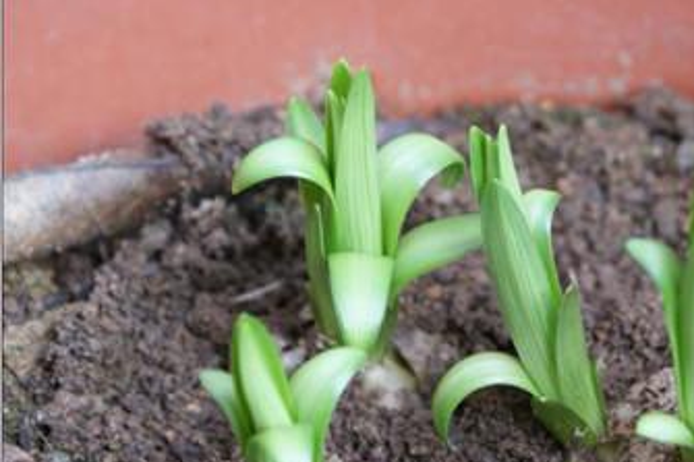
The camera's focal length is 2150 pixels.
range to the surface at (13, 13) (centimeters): 64.0
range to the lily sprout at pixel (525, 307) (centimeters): 55.4
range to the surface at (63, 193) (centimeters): 65.3
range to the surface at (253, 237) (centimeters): 66.3
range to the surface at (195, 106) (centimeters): 68.2
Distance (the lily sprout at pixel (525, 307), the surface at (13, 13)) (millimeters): 193
